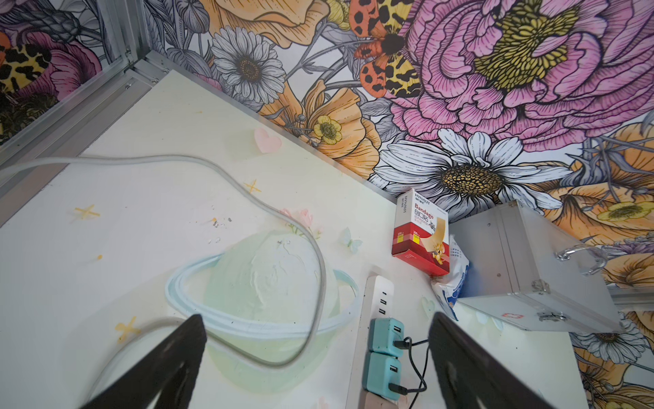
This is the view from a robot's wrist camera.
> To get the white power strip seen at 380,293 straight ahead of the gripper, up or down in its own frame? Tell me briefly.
Move down.
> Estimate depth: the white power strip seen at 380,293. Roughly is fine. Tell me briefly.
Roughly 38 cm.
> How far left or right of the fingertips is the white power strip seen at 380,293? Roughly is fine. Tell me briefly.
10 cm to the right, approximately.
